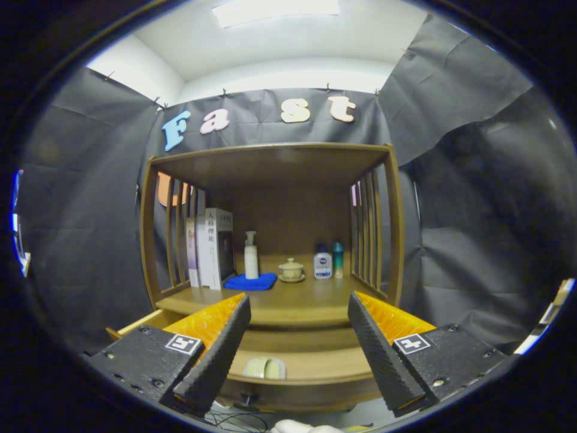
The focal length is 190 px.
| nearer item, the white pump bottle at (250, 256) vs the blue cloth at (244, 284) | The blue cloth |
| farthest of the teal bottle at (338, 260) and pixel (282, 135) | Pixel (282, 135) |
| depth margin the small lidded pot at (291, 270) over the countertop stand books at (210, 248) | 8 cm |
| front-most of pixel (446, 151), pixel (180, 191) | Pixel (180, 191) |
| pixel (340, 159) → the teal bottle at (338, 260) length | 39 cm |
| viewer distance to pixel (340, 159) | 41 cm |
